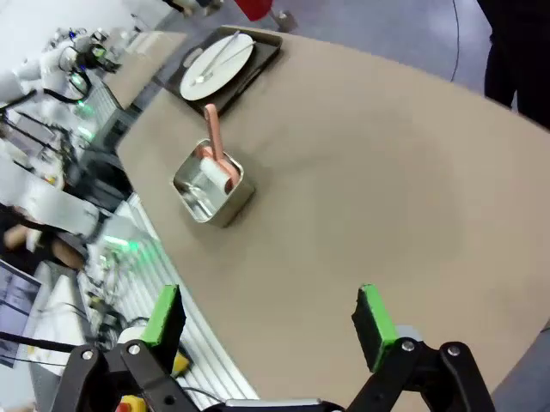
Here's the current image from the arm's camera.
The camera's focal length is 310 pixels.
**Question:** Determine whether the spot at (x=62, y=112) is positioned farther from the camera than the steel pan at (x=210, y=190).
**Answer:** Yep

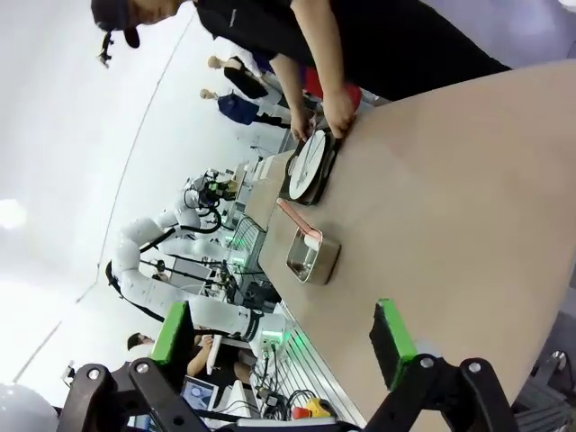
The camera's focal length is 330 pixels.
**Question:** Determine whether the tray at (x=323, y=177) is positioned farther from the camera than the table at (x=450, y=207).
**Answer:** Yep

